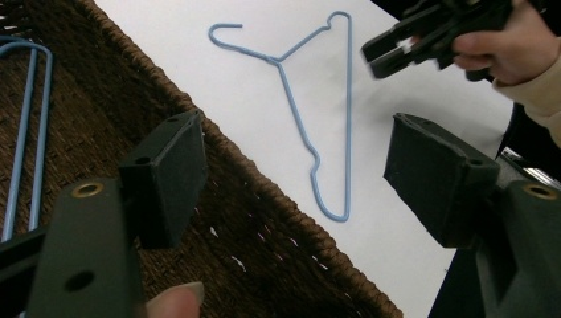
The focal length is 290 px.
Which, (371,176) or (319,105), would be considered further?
(319,105)

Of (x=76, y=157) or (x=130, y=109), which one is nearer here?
(x=130, y=109)

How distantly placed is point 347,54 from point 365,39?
0.243ft

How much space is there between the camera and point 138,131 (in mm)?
223

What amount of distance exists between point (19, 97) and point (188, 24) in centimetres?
20.3

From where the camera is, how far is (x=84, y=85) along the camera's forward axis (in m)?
0.264

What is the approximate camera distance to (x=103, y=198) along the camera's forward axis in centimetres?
7.0

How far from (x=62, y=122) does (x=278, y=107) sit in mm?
205

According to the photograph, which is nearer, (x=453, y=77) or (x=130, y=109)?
(x=130, y=109)

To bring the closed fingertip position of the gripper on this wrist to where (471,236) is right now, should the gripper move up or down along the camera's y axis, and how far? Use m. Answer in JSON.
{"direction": "down", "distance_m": 0.027}

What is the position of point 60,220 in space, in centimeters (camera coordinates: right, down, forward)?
(-4.9, 1.4, 6.3)

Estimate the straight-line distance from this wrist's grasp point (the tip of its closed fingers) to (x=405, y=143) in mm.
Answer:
40

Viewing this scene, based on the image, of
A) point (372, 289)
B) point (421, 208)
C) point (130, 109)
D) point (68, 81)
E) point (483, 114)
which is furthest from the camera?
point (483, 114)

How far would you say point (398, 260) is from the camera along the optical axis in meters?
0.266

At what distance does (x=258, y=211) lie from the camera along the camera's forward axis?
0.473 feet

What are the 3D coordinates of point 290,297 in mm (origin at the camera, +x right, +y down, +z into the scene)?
(6, 83, 173)

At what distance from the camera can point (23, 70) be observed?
10.17 inches

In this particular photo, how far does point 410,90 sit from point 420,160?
0.384 meters

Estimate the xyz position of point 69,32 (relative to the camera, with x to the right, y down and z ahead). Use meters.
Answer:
(-0.155, -0.093, 0.209)

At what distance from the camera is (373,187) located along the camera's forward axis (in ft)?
1.002

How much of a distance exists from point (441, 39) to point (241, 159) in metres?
0.260

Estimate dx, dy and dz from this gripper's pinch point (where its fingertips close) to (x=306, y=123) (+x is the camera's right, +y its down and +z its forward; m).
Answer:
(0.025, -0.036, 0.221)

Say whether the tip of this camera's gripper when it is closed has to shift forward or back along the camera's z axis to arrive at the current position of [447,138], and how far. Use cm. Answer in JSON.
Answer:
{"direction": "back", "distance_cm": 2.0}

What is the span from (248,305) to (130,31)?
1.055 feet

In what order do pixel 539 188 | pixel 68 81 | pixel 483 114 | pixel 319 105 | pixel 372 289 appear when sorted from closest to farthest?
pixel 539 188, pixel 372 289, pixel 68 81, pixel 319 105, pixel 483 114

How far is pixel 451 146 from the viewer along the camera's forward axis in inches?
3.23

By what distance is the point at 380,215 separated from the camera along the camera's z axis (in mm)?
288
